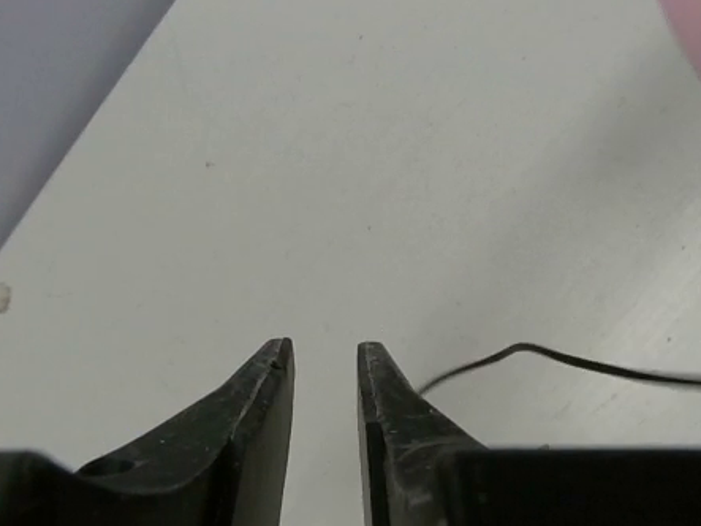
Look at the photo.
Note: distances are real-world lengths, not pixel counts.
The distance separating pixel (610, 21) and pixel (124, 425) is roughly 42.7 centimetres.
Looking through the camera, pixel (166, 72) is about 54.8 centimetres away.
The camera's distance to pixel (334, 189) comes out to 42.3 centimetres.
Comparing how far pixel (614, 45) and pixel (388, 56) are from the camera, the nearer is pixel (614, 45).
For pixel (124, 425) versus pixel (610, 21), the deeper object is pixel (124, 425).
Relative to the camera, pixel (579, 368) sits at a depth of 31.7 centimetres.
